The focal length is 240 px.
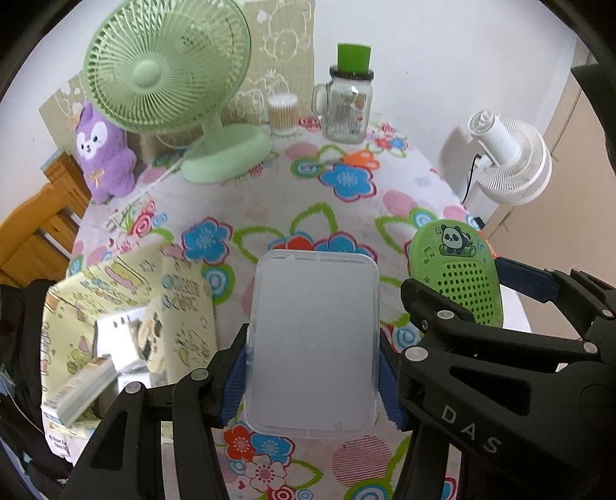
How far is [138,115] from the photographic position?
178 millimetres

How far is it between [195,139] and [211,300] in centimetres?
34.3

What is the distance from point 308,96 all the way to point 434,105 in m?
0.36

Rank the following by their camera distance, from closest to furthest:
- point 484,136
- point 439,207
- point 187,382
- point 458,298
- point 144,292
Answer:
point 187,382 < point 458,298 < point 144,292 < point 439,207 < point 484,136

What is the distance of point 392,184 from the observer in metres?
0.33

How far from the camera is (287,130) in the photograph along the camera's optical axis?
15.48 inches

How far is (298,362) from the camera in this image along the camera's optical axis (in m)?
0.09

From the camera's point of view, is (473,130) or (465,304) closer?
(465,304)

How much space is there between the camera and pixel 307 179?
336 millimetres

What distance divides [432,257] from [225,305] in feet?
0.67

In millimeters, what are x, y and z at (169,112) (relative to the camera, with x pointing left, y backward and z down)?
(161, -192, -180)

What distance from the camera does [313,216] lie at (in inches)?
11.79

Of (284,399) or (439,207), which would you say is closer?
(284,399)

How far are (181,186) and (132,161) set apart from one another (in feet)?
0.44

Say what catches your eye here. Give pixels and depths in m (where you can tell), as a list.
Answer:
- glass jar (348, 104)
- floral cloth (269, 207): 0.308 m
- purple plush (102, 154)
- clear box (313, 342)
- white fan (512, 161)
- patterned bag (127, 319): 0.220 m

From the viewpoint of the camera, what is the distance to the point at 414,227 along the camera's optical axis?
0.29m

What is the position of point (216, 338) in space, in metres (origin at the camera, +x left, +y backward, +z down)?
(0.097, -0.224, 0.072)

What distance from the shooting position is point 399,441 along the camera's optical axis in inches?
6.78
